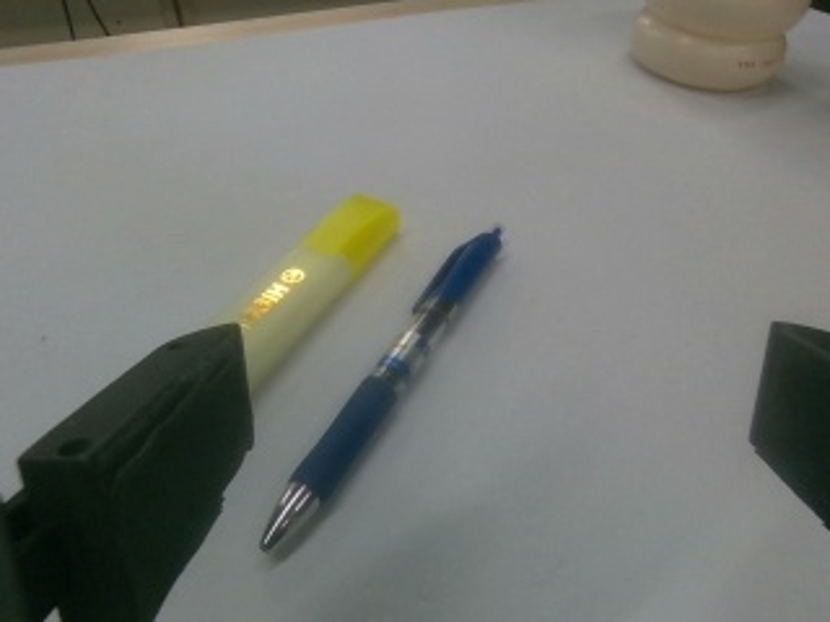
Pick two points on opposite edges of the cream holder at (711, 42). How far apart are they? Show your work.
Physical size ≈ 9.5 cm
Edge pixels: (631, 46), (784, 46)
Size in pixels = 784 − 631 = 153 px
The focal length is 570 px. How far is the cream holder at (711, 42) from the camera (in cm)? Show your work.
Depth = focal length × physical size / size in pixels = 570 × 9.5 / 153 = 35.4 cm
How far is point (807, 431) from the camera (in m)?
0.079
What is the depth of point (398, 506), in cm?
15.0
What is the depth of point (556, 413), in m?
0.176
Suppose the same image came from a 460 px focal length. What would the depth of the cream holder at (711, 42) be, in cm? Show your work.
Depth = focal length × physical size / size in pixels = 460 × 9.5 / 153 = 28.6 cm
